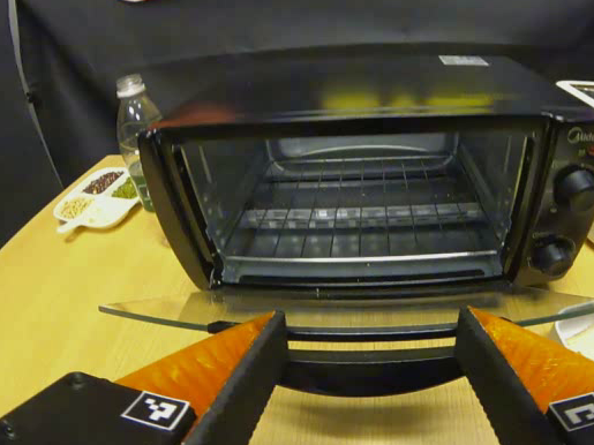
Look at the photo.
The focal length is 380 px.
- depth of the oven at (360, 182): 41.1 cm
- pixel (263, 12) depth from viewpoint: 55.4 cm
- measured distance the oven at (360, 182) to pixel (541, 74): 45.6 cm
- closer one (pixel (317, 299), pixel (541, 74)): pixel (317, 299)
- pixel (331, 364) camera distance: 14.6 cm
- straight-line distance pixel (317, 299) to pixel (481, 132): 20.1 cm
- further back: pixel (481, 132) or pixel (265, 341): pixel (481, 132)
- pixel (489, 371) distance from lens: 10.3 cm
